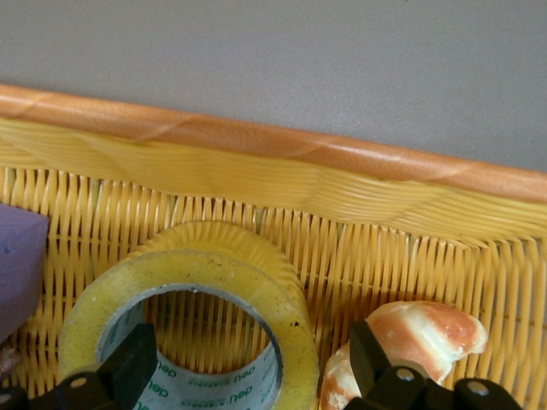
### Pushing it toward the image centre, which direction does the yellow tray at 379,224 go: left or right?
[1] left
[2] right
1

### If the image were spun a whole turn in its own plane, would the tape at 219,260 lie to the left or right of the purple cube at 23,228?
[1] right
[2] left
1

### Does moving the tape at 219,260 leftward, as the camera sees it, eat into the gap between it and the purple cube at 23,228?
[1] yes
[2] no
1

